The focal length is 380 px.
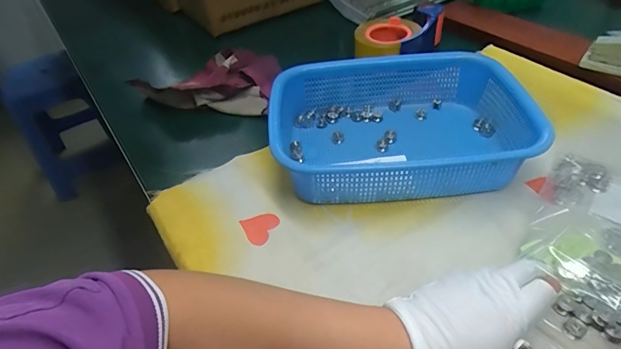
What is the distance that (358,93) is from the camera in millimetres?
533

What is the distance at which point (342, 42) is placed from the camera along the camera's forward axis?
32.67 inches

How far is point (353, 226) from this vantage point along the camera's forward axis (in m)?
0.399

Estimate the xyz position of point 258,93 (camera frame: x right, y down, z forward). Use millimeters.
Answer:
(-80, -125, 590)

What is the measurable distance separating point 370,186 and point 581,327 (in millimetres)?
209

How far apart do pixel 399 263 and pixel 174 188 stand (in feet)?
0.895

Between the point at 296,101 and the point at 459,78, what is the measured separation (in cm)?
22.0

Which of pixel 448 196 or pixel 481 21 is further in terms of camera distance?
pixel 481 21

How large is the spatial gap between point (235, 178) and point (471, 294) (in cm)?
29.4

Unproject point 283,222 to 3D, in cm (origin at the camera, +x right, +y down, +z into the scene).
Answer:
(-2.9, 5.1, 41.5)

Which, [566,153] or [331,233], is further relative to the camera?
[566,153]

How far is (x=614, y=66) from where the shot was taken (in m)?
0.530

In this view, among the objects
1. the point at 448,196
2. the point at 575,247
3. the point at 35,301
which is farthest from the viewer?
the point at 448,196

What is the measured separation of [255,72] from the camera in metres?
0.620

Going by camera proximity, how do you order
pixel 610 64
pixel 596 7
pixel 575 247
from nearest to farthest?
pixel 575 247 < pixel 610 64 < pixel 596 7

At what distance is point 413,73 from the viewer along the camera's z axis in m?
0.516

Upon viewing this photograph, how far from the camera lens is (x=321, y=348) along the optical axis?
25.5cm

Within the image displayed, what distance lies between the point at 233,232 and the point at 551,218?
0.314 metres

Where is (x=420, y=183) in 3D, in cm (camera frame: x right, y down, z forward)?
(11.3, 0.9, 39.4)

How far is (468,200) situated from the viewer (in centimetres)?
41.9

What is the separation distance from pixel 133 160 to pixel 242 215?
31.0cm

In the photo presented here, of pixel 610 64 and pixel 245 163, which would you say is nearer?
pixel 245 163

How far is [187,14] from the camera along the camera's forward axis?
36.51 inches
